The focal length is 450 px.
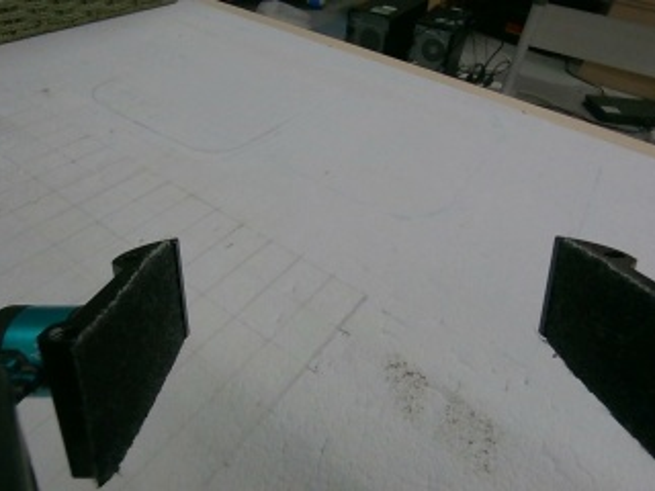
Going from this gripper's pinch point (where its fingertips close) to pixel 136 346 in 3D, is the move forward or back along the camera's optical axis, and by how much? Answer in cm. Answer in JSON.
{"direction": "back", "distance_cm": 3.6}

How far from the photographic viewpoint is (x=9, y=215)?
0.741 feet

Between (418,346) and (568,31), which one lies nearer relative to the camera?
(418,346)

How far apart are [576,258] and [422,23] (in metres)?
1.716

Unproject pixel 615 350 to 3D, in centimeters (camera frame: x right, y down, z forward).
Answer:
(5.2, 1.9, 8.1)

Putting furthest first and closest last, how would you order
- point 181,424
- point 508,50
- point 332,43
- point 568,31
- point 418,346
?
point 508,50, point 568,31, point 332,43, point 418,346, point 181,424

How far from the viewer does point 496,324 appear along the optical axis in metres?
0.207

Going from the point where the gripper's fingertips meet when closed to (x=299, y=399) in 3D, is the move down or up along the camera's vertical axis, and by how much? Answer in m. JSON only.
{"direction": "down", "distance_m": 0.053}

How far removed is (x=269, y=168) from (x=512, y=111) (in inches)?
8.88

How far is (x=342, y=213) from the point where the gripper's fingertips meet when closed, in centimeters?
14.3

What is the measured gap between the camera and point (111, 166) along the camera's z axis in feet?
0.872

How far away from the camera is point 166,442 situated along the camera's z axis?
15.3 centimetres

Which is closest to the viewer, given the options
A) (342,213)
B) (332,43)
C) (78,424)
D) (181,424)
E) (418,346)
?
(78,424)

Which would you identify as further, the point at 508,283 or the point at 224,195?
the point at 224,195

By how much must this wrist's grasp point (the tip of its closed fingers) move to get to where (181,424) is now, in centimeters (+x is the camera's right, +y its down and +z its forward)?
(-5.9, 5.8, 4.5)

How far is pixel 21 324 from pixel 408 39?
1.805 metres

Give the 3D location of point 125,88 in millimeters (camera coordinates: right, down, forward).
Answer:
(-157, -122, 341)

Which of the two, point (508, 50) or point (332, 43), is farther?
point (508, 50)

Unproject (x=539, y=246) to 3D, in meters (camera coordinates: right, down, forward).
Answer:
(0.118, 0.001, 0.250)

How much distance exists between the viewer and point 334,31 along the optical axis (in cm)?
246.6

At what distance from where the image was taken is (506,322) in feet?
0.684

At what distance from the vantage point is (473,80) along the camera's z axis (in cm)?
198.9

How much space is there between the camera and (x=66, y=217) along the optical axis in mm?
230

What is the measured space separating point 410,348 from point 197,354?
0.089 metres

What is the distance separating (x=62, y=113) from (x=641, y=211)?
39.3cm

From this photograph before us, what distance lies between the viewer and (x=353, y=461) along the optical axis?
6.11 inches

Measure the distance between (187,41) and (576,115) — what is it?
77.36 inches
